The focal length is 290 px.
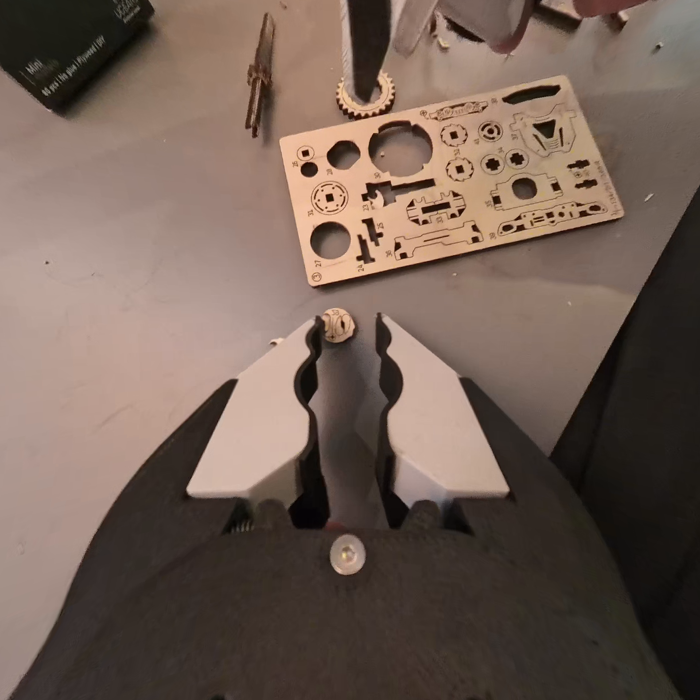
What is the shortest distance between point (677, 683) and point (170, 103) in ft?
1.301

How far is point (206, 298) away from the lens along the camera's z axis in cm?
16.3

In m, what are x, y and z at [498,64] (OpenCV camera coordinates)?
(0.088, -0.169, 0.174)

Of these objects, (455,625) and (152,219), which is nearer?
(455,625)

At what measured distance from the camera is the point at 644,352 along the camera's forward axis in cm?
14.3

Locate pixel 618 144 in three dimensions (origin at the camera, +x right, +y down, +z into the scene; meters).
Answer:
(0.147, -0.112, 0.161)

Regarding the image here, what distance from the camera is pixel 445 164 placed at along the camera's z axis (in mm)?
161

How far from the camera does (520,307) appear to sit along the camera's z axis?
15.0 cm

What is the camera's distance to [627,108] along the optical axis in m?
0.164

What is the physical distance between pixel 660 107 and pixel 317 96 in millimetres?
194

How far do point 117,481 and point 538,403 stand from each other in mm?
214

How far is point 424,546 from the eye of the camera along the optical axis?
1.96 inches

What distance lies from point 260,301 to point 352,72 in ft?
0.355

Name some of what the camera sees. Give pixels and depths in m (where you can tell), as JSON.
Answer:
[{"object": "table", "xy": [113, 227], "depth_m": 0.174}, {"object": "pale tan plywood sheet", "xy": [435, 242], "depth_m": 0.154}, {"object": "black box", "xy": [64, 45], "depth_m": 0.170}, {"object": "tan toothed gear ring", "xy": [350, 104]}, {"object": "dark brown axle", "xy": [260, 81], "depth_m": 0.171}]

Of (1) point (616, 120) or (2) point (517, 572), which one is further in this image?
(1) point (616, 120)

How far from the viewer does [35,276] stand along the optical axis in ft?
0.563

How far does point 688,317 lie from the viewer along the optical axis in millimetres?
144

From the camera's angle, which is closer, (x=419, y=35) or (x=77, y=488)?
(x=419, y=35)
